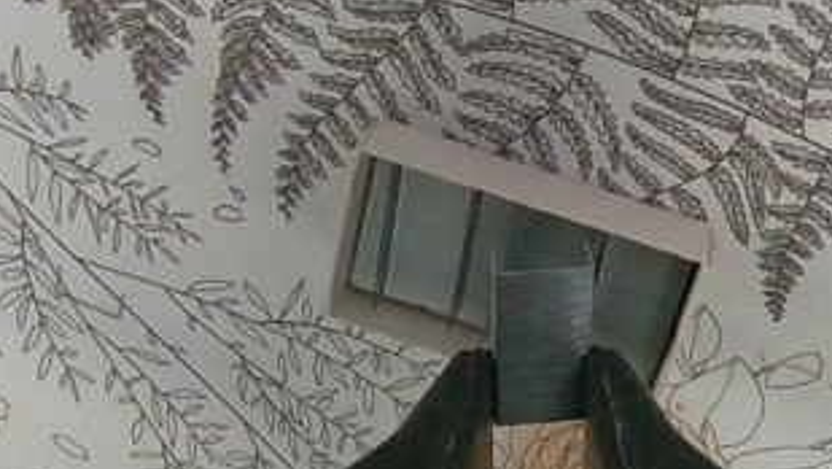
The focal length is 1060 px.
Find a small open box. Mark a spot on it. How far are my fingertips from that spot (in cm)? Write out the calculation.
Where the fingertips would meet: pixel (540, 377), depth ≈ 14.9 cm
Small open box: pixel (523, 184), depth ≈ 15.7 cm
Forward = object depth - fingertip depth = 15.7 - 14.9 = 0.8 cm
Right of the fingertips ≈ -0.3 cm
Down from the fingertips ≈ -2.7 cm
Total distance = √(forward² + right² + down²) = √(0.8² + (-0.3)² + (-2.7)²) = 2.8 cm
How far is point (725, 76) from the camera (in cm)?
15.1
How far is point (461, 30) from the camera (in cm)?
15.5
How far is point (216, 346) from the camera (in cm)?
19.0
